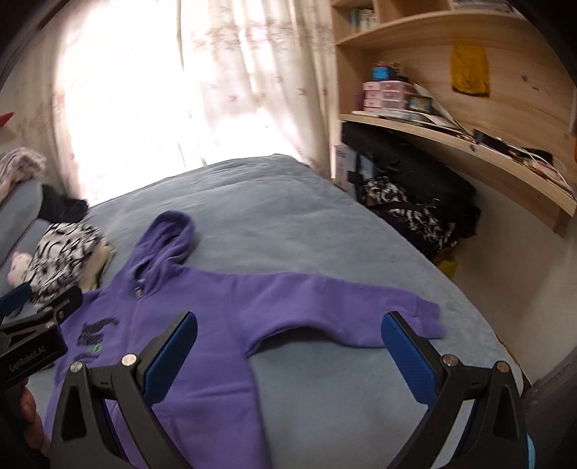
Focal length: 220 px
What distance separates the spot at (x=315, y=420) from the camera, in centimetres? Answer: Around 21.7cm.
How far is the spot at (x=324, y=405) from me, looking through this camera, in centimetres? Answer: Around 23.4cm.
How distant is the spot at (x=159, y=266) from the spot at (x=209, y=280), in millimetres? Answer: Around 137mm.
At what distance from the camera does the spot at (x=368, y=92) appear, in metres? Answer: Around 0.883m.
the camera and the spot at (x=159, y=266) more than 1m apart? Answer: No.
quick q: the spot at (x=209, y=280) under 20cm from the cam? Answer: No.
